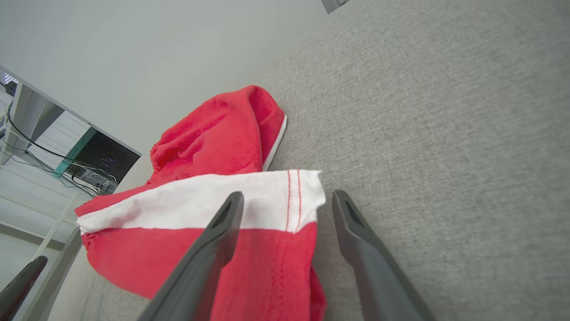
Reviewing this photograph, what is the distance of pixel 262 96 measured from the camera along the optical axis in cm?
18.5

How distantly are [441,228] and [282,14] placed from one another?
64.6 centimetres

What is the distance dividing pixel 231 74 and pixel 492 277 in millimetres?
750

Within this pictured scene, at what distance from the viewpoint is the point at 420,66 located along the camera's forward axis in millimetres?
133

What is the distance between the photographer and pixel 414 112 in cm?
11.9

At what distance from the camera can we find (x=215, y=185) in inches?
5.35

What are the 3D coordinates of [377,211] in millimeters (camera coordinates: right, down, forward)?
(45, 16, 106)

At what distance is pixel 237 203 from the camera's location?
0.322 ft

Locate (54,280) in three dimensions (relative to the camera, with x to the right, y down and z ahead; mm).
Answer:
(-1905, 845, 1731)

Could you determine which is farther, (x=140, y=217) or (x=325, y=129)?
(x=140, y=217)

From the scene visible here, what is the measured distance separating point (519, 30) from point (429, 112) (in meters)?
0.06

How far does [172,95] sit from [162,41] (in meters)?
0.18

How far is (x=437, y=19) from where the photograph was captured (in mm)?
146

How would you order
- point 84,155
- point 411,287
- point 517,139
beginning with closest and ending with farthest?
1. point 411,287
2. point 517,139
3. point 84,155

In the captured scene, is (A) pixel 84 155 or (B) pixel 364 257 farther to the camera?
(A) pixel 84 155

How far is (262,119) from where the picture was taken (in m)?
0.18

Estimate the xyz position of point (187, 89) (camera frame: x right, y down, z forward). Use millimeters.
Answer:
(-329, -301, 739)

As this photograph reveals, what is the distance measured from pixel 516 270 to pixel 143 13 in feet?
2.69

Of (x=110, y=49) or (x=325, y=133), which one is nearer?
(x=325, y=133)

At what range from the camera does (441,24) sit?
0.463ft

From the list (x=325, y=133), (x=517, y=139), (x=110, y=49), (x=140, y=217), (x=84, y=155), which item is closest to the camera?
(x=517, y=139)

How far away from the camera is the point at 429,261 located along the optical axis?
0.09 meters

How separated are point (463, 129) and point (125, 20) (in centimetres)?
81.7
